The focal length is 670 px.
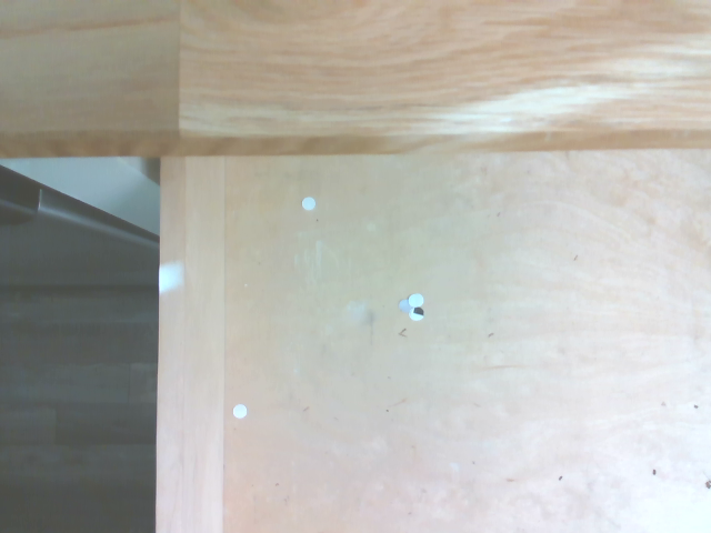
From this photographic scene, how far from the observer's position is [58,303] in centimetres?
123.6

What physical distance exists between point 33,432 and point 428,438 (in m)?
1.087

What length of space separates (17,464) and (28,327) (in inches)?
9.75

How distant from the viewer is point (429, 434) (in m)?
0.361

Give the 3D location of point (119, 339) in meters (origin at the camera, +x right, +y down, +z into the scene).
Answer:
(-0.431, 0.144, 1.233)

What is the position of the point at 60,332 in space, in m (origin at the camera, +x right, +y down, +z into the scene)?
(-0.538, 0.131, 1.235)

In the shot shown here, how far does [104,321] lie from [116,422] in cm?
18.3

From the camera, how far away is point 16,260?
123.8 cm

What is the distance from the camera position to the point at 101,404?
4.024ft

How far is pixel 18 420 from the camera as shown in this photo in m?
1.229

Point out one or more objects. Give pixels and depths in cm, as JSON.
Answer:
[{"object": "floor", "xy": [78, 379], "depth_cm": 123.0}]

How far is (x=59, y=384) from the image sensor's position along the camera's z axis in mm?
1231

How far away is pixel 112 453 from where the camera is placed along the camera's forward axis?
1.221m

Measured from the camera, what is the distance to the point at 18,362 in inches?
48.64
